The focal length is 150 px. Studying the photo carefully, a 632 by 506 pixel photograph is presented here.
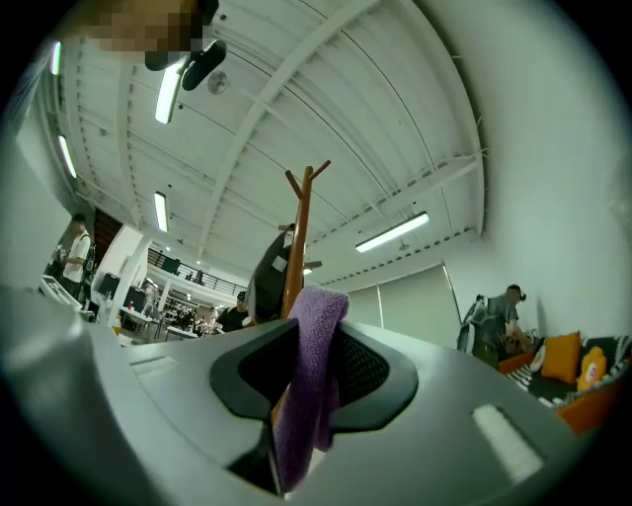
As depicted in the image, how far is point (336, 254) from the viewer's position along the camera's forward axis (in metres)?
3.21

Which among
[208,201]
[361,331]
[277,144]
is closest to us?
[361,331]

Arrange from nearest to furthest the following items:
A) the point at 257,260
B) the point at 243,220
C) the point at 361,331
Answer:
the point at 361,331 < the point at 243,220 < the point at 257,260

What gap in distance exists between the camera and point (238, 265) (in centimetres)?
397.2

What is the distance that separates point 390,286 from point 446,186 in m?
2.52

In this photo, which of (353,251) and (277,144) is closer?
(277,144)

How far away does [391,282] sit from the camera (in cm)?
341.8

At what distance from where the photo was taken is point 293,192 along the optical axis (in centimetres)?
194.3

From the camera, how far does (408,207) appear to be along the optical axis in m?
2.02

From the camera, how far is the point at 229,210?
2.22 metres

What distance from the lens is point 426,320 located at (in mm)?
2479

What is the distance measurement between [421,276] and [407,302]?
0.68 m

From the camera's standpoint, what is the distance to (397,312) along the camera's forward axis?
9.803ft

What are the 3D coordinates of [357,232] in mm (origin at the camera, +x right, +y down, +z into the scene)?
(708, -251, 2554)

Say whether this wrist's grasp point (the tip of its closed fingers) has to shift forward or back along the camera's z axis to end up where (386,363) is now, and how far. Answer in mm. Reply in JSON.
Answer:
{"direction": "back", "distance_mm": 56}

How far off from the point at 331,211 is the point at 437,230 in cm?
214.7

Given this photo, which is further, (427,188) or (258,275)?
(427,188)

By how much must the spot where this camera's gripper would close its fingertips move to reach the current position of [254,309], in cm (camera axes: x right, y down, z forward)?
(-10.3, 5.7, 13.2)

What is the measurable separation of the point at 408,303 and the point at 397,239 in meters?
1.49

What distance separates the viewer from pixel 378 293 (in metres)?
3.54

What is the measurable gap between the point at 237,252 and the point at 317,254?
1934mm

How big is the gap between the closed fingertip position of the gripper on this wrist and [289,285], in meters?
0.17

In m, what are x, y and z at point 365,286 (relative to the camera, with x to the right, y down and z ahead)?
(1.283, 1.036, 3.788)

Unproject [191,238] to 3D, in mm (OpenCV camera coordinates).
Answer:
(-2907, -192, 2837)

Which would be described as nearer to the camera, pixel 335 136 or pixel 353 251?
pixel 335 136

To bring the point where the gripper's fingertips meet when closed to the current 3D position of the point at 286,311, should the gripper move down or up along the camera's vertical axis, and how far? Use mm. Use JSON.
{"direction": "down", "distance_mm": 59}

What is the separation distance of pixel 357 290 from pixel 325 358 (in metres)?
4.23
